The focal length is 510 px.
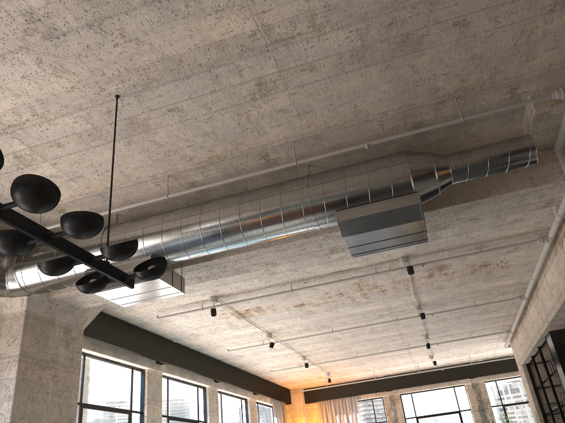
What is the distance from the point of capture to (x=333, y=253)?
16.6 ft

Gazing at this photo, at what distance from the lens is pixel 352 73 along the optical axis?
3.48 m

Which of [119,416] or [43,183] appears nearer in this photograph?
[43,183]

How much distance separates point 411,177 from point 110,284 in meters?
2.75

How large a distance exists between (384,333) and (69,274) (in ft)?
22.0

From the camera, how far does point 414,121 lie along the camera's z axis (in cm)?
404

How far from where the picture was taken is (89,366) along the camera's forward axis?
6783mm

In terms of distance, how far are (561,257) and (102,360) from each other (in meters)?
6.14

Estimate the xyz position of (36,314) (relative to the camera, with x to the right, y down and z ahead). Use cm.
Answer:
(-252, 106, 520)

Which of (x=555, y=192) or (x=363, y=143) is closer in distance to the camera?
(x=363, y=143)

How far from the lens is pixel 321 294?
7.19m

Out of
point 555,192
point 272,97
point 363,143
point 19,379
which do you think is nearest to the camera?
point 272,97

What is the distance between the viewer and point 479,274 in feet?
23.5

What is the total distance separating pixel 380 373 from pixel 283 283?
8.37 metres

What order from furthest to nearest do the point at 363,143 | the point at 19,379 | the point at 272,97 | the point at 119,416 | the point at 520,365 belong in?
the point at 520,365 → the point at 119,416 → the point at 19,379 → the point at 363,143 → the point at 272,97

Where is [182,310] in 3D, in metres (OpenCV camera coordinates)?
(-1.42, 1.41, 7.20)

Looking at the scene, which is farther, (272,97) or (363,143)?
(363,143)

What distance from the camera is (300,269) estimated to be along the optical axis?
20.6 ft

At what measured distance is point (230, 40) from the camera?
3109 mm

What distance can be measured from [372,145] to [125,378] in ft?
17.7

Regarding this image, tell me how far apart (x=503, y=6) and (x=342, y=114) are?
50.9 inches

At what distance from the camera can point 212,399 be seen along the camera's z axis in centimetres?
998

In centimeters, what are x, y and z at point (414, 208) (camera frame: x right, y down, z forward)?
(101, -3, 386)
